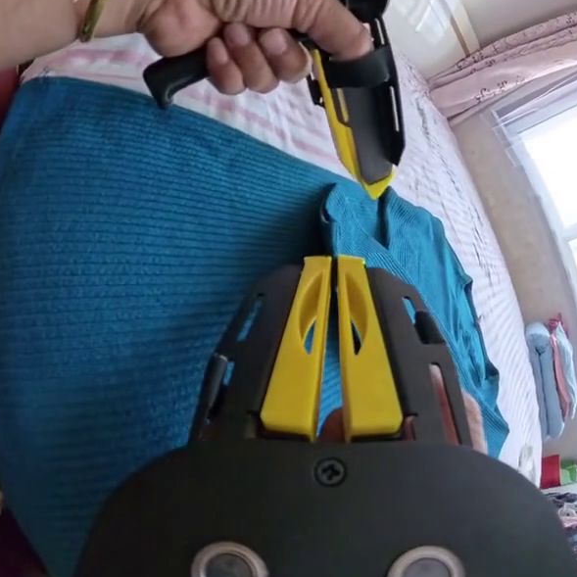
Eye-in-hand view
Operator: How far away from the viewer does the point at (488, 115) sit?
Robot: Roughly 74.6 in
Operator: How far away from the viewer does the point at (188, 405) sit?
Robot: Roughly 7.0 in
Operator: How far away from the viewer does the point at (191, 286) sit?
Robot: Roughly 8.2 in
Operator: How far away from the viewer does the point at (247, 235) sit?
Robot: Roughly 10.2 in
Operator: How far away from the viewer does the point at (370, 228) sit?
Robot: Roughly 16.6 in
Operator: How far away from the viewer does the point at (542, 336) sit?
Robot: Roughly 55.0 in
